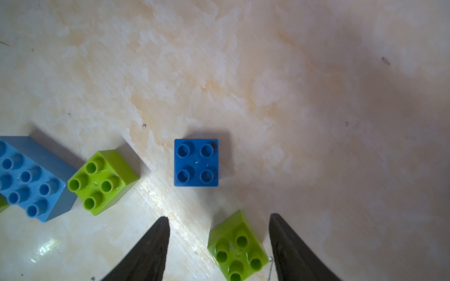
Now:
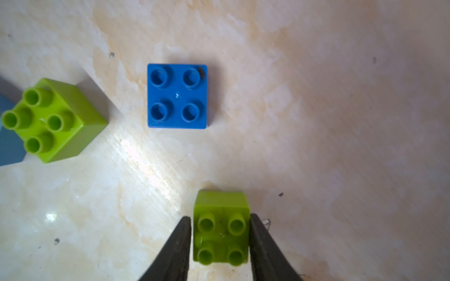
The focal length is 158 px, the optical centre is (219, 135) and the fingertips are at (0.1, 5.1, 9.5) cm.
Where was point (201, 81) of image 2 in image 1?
[214, 152]
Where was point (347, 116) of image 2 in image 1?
[329, 167]
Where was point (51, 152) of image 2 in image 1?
[100, 207]
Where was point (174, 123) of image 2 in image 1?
[195, 184]
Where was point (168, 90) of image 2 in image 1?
[190, 159]
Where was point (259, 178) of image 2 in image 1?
[262, 221]
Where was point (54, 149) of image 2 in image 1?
[102, 204]
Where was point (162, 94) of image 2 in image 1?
[186, 162]
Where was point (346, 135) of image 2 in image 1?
[330, 183]
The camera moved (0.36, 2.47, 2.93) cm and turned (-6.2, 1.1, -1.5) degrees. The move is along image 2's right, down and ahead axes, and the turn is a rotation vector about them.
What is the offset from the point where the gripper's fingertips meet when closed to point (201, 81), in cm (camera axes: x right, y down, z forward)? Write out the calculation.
Same point in image 1: (214, 152)
Lens distortion: small, but non-square pixels can throw off triangulation
Estimated depth ≈ 8.4 cm
Right of the camera ≈ -1.0 cm
Down from the camera ≈ -2.7 cm
From the fingertips = (right, down, depth) - fingertips = (-1.0, -2.7, 8.4) - (0.1, 5.1, 9.5) = (-1.1, -7.8, -1.1) cm
Would closing now pinch that exact spot? no
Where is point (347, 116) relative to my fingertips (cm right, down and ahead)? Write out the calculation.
Same point in image 1: (329, 167)
Lens distortion: small
Without the rotation = (329, 167) rotated by (6.2, -1.1, 1.5) degrees = (322, 152)
Parallax in y = 152 - 116 = 36 px
Pixels from centre = 152 - 135 = 17 px
Depth = (focal length × move down - pixels from centre × move ahead) / parallax = (158 × 2.47 - 17 × 2.93) / 36 = (390.26 - 49.81) / 36 = 340.45 / 36 = 9.5 cm
Right of the camera = (x - centre x) × depth / focal length = (347 - 219) × 9.5 / 158 = 7.7 cm
Down from the camera = (y - centre y) × depth / focal length = (116 - 135) × 9.5 / 158 = -1.1 cm
From the fingertips = (right, down, depth) - fingertips = (7.7, -1.1, 9.5) - (0.1, 5.1, 9.5) = (7.6, -6.2, 0.0) cm
Would closing now pinch that exact spot? no
